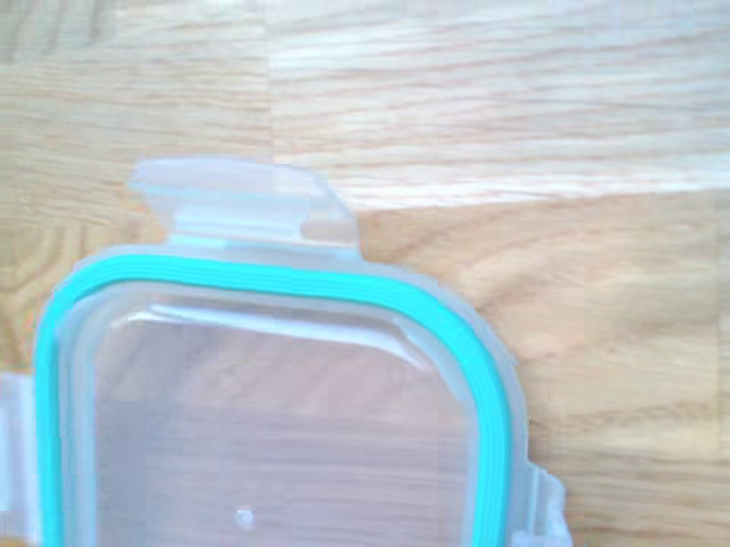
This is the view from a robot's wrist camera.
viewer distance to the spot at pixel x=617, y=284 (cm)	13.8
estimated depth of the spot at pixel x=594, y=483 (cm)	14.3
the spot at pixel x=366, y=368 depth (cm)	16.4
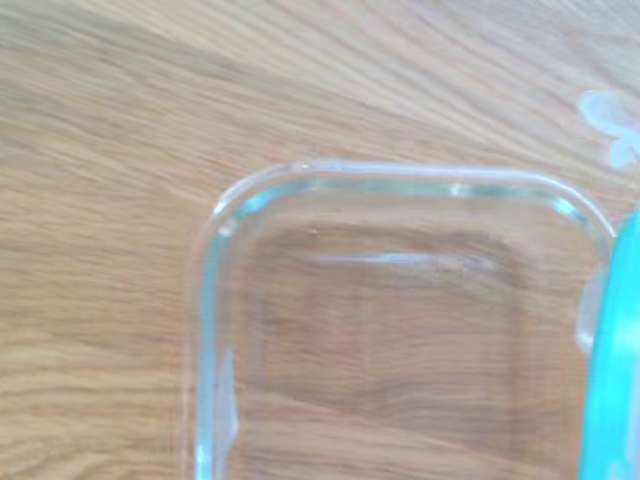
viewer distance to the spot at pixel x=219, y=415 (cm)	30.1
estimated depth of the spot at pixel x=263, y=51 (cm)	29.9
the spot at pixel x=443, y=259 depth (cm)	30.6
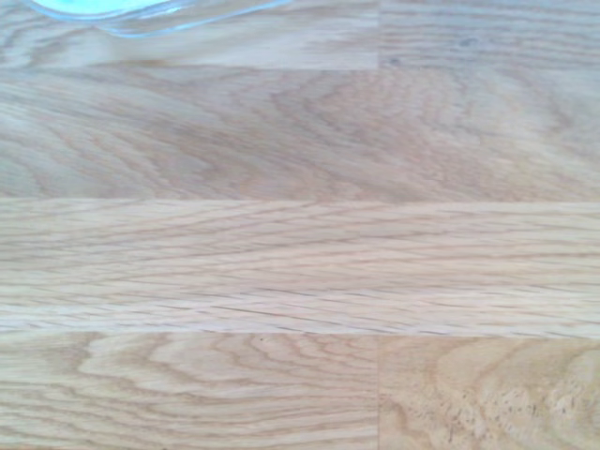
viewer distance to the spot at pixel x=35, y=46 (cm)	21.9
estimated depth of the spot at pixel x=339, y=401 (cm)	21.1
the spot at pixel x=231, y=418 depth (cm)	21.1
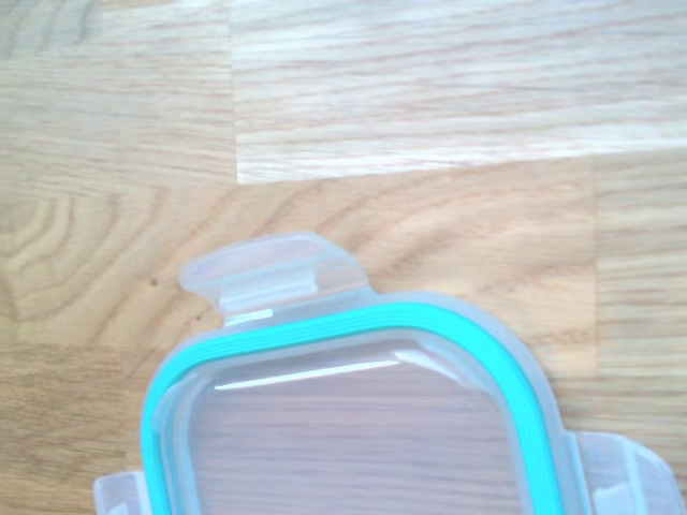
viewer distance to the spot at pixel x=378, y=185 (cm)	17.1
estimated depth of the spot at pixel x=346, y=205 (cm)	17.6
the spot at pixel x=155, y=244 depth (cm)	20.6
